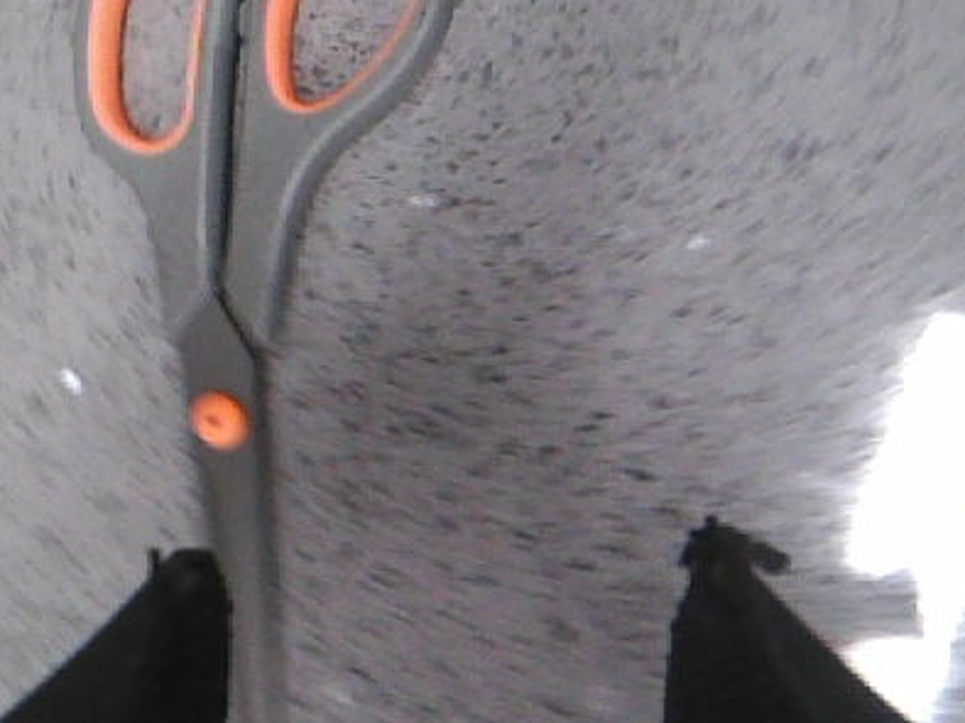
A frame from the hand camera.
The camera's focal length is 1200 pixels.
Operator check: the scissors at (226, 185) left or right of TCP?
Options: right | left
left
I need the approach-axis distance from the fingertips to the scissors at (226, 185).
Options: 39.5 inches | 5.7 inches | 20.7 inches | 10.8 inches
5.7 inches
